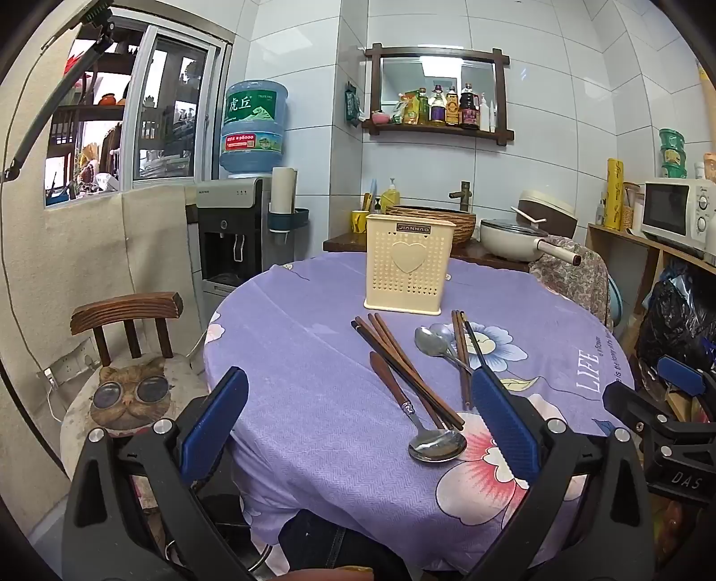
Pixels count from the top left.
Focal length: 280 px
The cream perforated utensil holder at (408, 250) — how wide is it in reality?
Options: 53 cm | 107 cm | 26 cm | 13 cm
13 cm
Tell me: the cream perforated utensil holder at (408, 250) or the purple flowered cloth at (321, 436), which is nearer the camera?
Options: the cream perforated utensil holder | the purple flowered cloth
the purple flowered cloth
